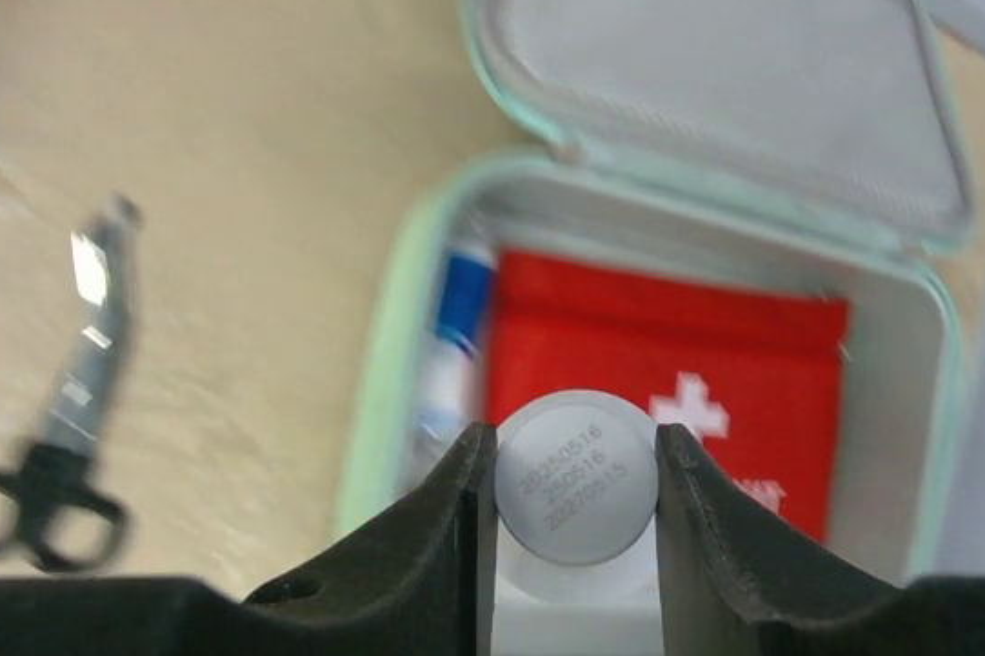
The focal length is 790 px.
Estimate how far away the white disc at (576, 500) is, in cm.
13.2
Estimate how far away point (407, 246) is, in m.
0.302
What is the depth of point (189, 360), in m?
0.319
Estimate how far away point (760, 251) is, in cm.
36.3
